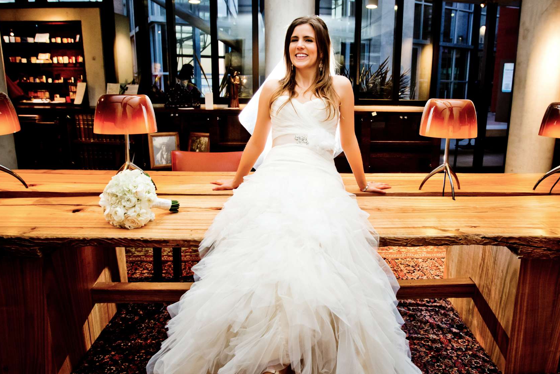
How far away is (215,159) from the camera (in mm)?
3149

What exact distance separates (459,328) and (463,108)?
124cm

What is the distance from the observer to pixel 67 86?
320 inches

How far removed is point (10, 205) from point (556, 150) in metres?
7.38

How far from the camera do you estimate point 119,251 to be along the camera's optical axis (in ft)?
8.26

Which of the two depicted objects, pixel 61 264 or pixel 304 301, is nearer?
pixel 304 301

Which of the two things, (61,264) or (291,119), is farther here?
(291,119)

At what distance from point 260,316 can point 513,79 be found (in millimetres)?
5948

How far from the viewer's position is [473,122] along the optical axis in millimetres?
2239

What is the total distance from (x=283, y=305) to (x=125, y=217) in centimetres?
81

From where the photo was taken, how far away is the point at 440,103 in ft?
7.34

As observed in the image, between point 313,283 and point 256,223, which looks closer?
point 313,283

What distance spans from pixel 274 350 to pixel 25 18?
896 cm

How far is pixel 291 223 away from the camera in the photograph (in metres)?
1.53

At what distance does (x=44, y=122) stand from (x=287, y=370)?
23.0 ft

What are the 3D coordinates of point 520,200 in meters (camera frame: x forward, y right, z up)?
(2.25, 1.31, -0.07)

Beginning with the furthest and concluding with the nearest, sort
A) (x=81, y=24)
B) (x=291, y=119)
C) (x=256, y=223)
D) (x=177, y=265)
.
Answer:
(x=81, y=24), (x=177, y=265), (x=291, y=119), (x=256, y=223)

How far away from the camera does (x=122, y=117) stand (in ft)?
7.75

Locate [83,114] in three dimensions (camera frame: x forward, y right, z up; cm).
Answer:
(659, -312, 114)

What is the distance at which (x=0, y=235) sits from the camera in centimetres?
163

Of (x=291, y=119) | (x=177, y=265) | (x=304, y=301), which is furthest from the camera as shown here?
(x=177, y=265)

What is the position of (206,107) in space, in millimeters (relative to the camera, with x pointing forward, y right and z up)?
(6016, -1066, 1151)

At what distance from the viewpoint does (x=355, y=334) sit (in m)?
1.29
